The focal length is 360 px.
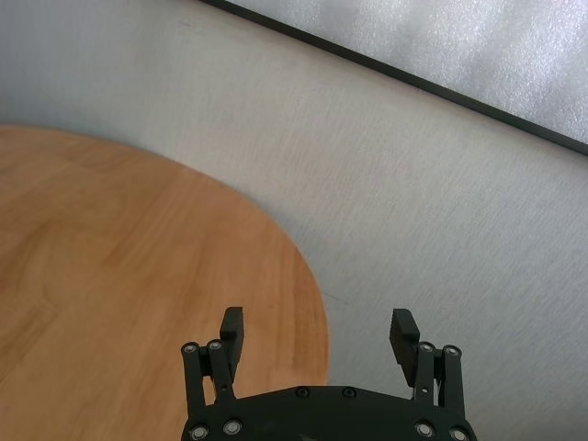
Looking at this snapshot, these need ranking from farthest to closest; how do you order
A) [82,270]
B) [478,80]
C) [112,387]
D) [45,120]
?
[45,120]
[478,80]
[82,270]
[112,387]

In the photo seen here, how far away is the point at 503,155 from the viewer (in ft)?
1.548

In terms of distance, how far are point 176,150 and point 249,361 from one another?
1.309 ft

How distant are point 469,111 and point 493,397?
1.601ft

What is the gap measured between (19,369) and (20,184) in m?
0.256

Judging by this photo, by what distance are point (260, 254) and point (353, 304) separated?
24.4cm

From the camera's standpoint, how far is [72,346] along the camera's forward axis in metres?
0.267

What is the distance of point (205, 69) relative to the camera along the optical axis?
528mm

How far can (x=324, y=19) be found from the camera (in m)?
0.447

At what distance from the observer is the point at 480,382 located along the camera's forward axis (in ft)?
2.022

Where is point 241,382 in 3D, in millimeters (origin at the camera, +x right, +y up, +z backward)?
(-42, -128, -289)

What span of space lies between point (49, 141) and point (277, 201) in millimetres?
343

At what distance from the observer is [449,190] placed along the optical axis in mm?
507

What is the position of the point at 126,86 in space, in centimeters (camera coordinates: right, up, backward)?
(-26.5, 21.5, -56.9)

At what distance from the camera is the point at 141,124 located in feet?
1.931

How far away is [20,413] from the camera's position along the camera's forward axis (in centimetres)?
22.0

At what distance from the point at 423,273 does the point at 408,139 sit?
0.692ft

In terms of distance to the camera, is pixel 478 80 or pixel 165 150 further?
pixel 165 150

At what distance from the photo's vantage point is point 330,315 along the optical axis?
641mm

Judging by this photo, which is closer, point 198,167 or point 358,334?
point 198,167

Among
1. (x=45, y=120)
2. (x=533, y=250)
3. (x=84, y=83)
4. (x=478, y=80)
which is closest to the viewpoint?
(x=478, y=80)

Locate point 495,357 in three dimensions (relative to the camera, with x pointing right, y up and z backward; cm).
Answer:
(33.2, -22.2, -59.0)

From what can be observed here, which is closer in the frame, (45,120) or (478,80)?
(478,80)
